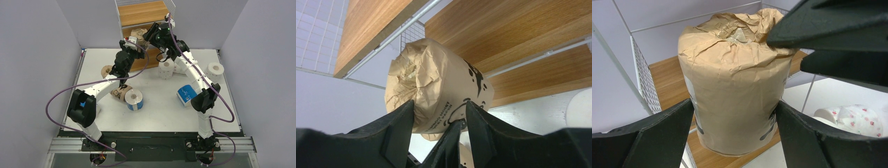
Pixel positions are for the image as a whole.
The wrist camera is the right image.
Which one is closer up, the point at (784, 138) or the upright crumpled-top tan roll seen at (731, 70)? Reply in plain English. The upright crumpled-top tan roll seen at (731, 70), by the look of it.
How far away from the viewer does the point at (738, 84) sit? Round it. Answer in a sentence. Its depth is about 10 cm.
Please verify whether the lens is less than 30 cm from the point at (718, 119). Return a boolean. True
